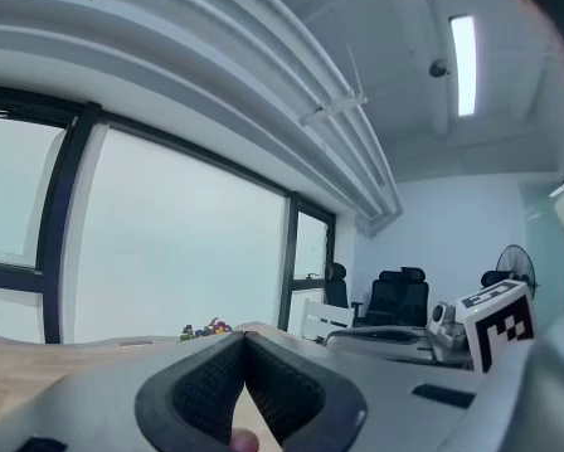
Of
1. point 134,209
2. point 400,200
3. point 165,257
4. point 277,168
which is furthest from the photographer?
point 400,200

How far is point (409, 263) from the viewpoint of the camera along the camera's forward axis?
8.704 ft

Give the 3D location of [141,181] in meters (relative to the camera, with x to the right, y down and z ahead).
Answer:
(-0.767, -0.267, 0.866)

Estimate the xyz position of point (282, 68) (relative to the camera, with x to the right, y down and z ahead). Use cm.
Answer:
(3.9, -77.8, 81.5)

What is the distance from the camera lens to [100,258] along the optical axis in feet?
2.19

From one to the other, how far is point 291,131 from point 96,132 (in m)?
1.23

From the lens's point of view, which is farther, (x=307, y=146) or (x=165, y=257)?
(x=307, y=146)

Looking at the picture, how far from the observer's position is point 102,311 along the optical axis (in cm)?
63.7

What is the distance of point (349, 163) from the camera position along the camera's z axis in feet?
5.45

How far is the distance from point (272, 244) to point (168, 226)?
0.93 meters

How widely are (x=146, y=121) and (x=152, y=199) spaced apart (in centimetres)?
45.2

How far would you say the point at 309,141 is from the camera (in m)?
1.43

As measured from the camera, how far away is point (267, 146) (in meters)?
1.20

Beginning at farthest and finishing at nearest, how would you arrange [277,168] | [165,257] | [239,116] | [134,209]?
[277,168] → [239,116] → [165,257] → [134,209]

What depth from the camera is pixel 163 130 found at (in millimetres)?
911

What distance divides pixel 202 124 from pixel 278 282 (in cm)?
139.4

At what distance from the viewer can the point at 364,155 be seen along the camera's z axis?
1659 mm

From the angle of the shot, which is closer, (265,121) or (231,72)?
(231,72)

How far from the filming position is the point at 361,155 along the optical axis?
5.328 ft

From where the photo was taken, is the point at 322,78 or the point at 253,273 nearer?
the point at 322,78

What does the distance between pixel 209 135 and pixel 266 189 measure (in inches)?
28.85

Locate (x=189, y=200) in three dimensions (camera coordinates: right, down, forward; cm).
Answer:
(-57.5, -16.9, 109.5)

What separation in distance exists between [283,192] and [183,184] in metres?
0.94
